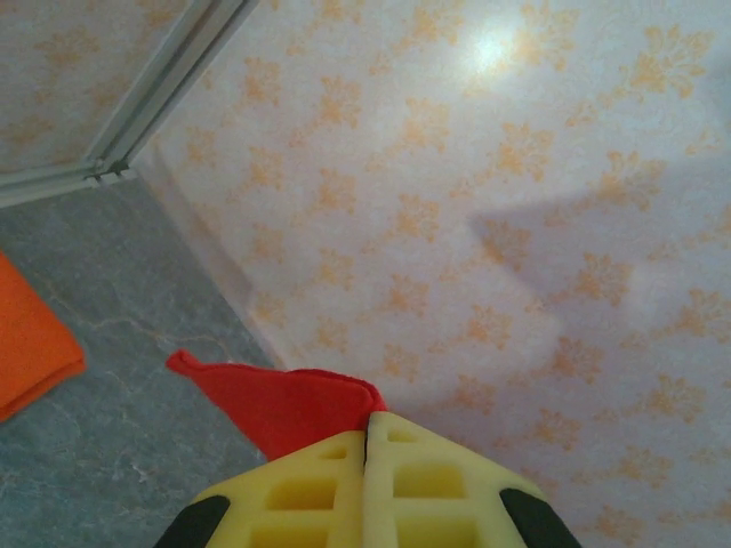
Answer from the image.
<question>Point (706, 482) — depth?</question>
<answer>18.0 inches</answer>
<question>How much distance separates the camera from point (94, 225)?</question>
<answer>20.1 inches</answer>
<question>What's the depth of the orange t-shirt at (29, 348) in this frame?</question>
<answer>14.0 inches</answer>
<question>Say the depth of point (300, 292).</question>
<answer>22.6 inches</answer>
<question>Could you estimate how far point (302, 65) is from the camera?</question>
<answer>18.2 inches</answer>
